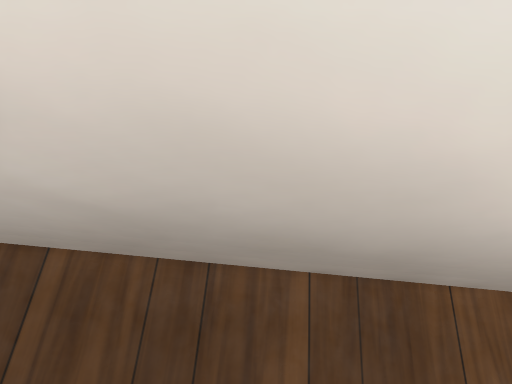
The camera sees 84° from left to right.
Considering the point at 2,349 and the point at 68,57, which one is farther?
the point at 2,349

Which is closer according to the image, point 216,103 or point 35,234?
point 216,103

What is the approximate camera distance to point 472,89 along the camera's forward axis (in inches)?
3.53

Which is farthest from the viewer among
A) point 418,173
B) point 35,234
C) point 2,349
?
point 2,349

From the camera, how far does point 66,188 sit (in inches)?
8.03

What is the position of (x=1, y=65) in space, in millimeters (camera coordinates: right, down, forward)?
(-86, -43, 96)

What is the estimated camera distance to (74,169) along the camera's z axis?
0.563ft

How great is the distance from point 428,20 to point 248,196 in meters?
0.137

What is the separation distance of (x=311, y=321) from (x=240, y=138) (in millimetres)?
505

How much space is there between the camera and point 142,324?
0.505m

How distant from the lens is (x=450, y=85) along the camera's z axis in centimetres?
8.9

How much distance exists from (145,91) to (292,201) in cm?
11.9

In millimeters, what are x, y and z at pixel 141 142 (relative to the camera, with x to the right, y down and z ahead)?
(-55, -24, 136)

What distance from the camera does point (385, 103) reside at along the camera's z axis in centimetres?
9.8

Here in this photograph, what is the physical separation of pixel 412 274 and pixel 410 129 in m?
0.414

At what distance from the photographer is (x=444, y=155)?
126 mm

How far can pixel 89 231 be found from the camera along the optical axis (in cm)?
33.6

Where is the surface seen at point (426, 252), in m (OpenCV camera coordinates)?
(0.180, 0.064, 0.301)

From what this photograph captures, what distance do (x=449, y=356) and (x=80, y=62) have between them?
71.6 cm

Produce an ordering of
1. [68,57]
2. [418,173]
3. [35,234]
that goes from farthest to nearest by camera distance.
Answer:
1. [35,234]
2. [418,173]
3. [68,57]

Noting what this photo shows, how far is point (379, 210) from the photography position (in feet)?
0.642

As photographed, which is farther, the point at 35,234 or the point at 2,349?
the point at 2,349

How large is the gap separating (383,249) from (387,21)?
27.4cm
